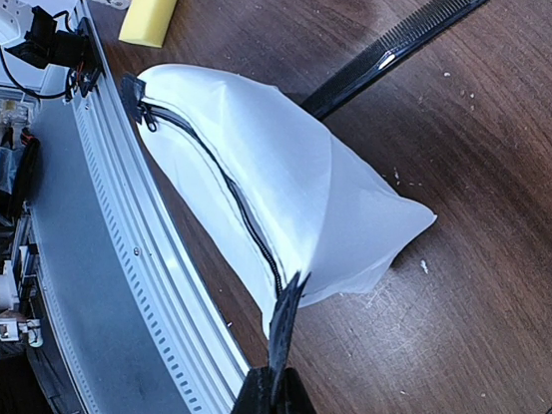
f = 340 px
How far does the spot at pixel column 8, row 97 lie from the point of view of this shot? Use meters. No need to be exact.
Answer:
0.65 m
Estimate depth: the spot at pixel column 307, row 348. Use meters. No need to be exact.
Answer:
0.25 m
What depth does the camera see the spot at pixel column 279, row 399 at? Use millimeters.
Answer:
76 mm
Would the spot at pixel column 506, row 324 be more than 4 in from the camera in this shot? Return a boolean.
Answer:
true
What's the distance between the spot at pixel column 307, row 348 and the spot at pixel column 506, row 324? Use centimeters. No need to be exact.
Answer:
15 cm
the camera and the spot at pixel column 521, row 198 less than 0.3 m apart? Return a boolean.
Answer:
true
